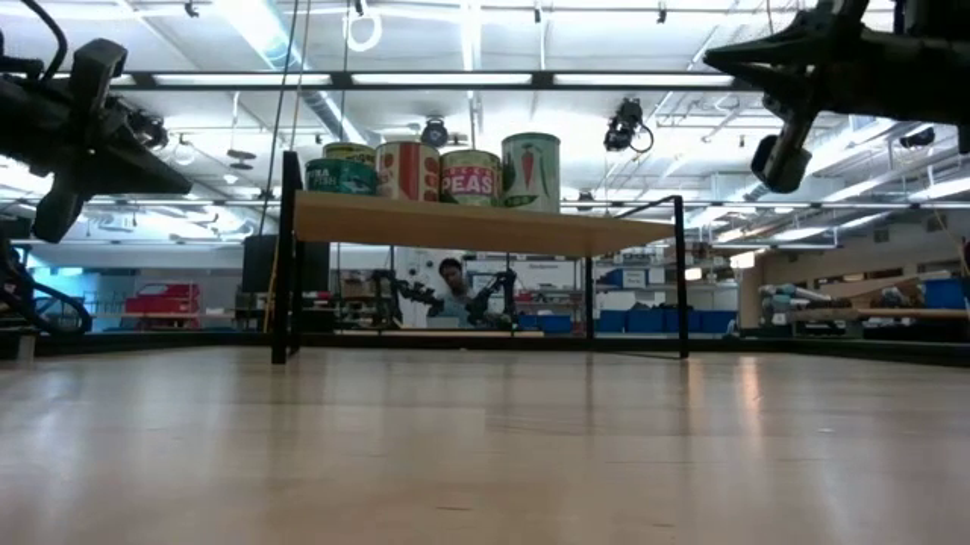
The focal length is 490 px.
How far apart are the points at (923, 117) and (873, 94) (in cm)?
5.2
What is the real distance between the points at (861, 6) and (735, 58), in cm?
8.4
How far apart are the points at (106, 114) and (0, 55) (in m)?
0.096
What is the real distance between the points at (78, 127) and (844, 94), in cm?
58.5
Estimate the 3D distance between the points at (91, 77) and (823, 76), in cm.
53.9
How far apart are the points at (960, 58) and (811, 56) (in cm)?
10.1
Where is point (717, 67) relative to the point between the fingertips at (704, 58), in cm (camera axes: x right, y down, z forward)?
0.8, 0.9, -0.5
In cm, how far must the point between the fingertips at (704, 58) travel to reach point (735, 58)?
2.2
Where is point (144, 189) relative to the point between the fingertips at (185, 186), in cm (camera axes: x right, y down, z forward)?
-2.3, 0.7, -2.3
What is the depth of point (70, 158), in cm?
41.4
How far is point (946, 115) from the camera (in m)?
0.359
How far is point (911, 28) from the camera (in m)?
0.379
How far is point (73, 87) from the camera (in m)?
0.369
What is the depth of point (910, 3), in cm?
37.8
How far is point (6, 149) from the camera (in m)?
0.388
